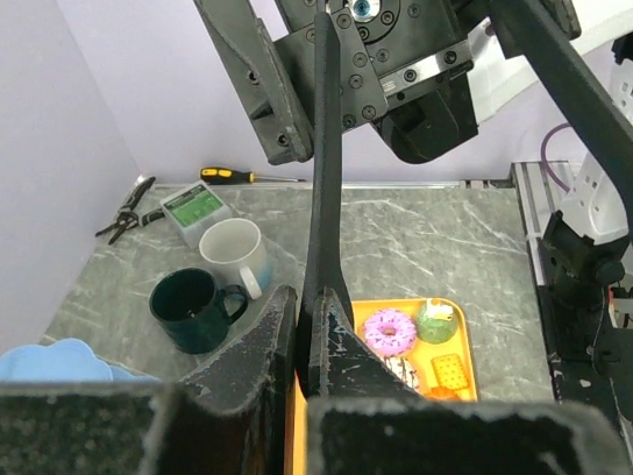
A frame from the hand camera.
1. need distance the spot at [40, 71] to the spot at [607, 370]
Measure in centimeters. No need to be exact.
Close to 88 cm.
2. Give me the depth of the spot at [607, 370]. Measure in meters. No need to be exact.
Approximately 0.59 m.
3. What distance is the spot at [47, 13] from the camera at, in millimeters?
About 761 mm from the camera.
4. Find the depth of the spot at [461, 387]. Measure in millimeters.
Depth: 593 mm.
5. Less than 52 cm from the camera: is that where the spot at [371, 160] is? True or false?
false
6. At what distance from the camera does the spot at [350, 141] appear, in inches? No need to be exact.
It's roughly 35 in from the lens.
